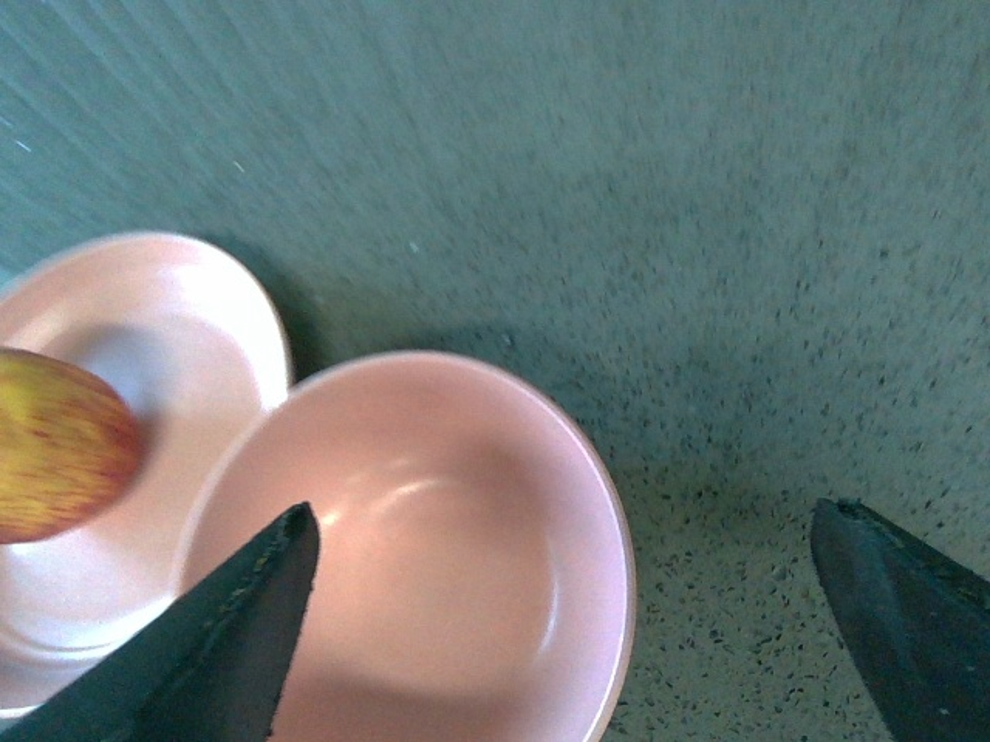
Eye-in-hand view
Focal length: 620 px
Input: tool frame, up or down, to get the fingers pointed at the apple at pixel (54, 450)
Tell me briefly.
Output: It's down.
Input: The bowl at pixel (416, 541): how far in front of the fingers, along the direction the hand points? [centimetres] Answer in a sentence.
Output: Measured along the approach axis, the fingertips are short of the bowl at pixel (416, 541) by 9.2 cm.
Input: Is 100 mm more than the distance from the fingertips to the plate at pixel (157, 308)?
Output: Nope
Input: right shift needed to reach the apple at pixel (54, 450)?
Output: Nope
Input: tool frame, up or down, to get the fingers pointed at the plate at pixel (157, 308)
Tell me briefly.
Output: Move down.
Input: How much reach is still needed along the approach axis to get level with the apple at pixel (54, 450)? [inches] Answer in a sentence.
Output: Depth-wise, along the approach, the apple at pixel (54, 450) lies in front of the fingers by 4.0 in.
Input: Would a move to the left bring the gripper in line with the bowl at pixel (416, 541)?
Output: Yep
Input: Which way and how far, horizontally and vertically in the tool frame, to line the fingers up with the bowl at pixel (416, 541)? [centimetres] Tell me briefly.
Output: Shift 3.7 cm left and 9.8 cm down.
